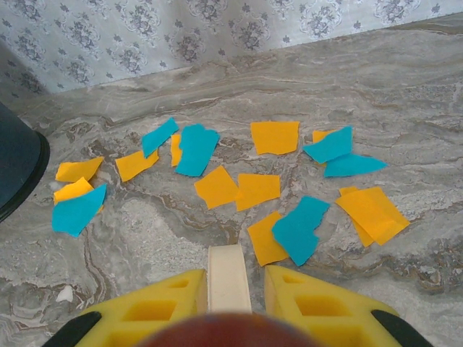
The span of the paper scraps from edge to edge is 2 inches.
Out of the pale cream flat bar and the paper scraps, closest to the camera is the pale cream flat bar.
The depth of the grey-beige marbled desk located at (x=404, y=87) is 15 inches.
